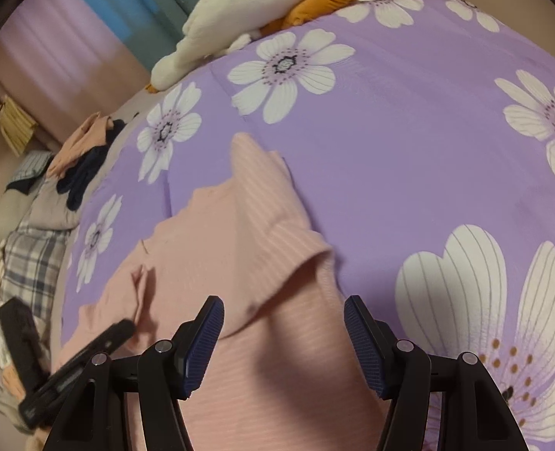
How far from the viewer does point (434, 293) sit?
0.13m

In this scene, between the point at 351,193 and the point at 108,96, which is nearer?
the point at 351,193

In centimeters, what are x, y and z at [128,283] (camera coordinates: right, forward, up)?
(-22.0, 29.1, -8.0)

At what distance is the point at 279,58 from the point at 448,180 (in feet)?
1.22

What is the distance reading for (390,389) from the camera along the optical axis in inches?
2.21

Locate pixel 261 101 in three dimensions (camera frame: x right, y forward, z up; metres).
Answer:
(-0.027, 0.345, 0.199)

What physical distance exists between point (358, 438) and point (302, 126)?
1.017 ft

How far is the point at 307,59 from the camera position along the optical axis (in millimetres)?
332

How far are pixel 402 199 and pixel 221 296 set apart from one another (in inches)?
6.81

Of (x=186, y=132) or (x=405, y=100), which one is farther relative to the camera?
(x=186, y=132)

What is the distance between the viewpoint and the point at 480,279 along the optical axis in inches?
4.40

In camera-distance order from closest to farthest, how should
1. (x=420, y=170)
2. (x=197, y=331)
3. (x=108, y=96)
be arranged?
1. (x=197, y=331)
2. (x=420, y=170)
3. (x=108, y=96)

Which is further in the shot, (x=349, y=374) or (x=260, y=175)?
(x=260, y=175)

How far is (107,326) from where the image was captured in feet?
0.90

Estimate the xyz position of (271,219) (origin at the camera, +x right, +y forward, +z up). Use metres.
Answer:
(-0.005, 0.185, 0.005)

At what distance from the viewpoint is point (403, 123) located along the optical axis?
204mm

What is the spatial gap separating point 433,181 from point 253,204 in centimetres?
15.4

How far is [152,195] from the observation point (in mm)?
387

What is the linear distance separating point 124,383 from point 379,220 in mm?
186

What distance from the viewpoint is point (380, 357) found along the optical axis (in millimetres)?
67

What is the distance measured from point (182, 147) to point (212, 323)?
39.3 centimetres

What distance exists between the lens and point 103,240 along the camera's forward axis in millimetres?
438

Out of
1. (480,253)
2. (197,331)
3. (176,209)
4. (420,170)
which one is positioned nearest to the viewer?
(197,331)
